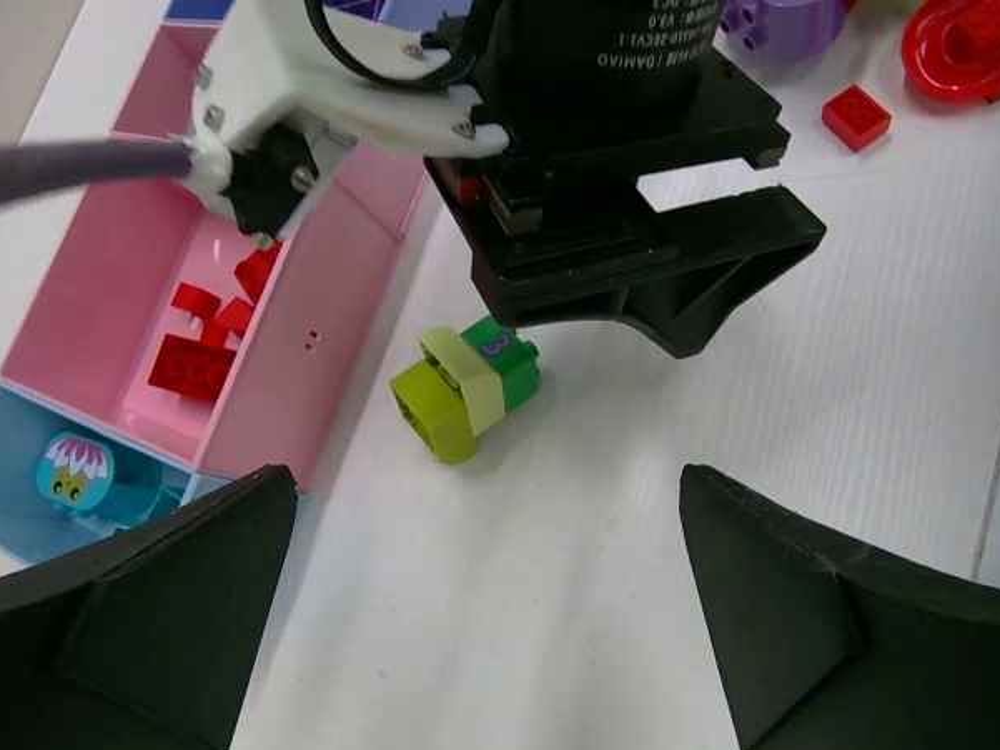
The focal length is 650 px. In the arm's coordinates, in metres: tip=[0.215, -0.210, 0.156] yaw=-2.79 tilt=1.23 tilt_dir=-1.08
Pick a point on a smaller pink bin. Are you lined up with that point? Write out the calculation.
Smaller pink bin: pixel (138, 240)
Spot straight below the gripper: (623, 541)
Gap right in the image: about -0.275 m
Gap up in the image: about 0.189 m
Image right, in the arm's axes = (cos(yaw), sin(yaw)) = (cos(-2.79), sin(-2.79)) = (-0.939, -0.344)
Image up, in the arm's axes = (-sin(yaw), cos(yaw)) = (0.344, -0.939)
Move = gap right * image right + gap up * image up = -0.275 * (-0.939, -0.344) + 0.189 * (0.344, -0.939) = (0.323, -0.083) m
New position = tip + move = (0.215, -0.210) + (0.323, -0.083) = (0.538, -0.293) m
Distance to move = sqrt(0.323^2 + (-0.083)^2) = 0.333 m
Lined up (within 0.02 m)? 0.333 >= 0.02, so no
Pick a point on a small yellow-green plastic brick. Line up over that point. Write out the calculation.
Small yellow-green plastic brick: pixel (430, 406)
Spot straight below the gripper: (623, 541)
Gap right in the image: about -0.069 m
Gap up in the image: about 0.056 m
Image right, in the arm's axes = (cos(yaw), sin(yaw)) = (cos(-2.79), sin(-2.79)) = (-0.939, -0.344)
Image up, in the arm's axes = (-sin(yaw), cos(yaw)) = (0.344, -0.939)
Move = gap right * image right + gap up * image up = -0.069 * (-0.939, -0.344) + 0.056 * (0.344, -0.939) = (0.084, -0.029) m
New position = tip + move = (0.215, -0.210) + (0.084, -0.029) = (0.299, -0.239) m
Distance to move = sqrt(0.084^2 + (-0.029)^2) = 0.089 m
Lined up before the move (within 0.02 m)? 0.089 >= 0.02, so no
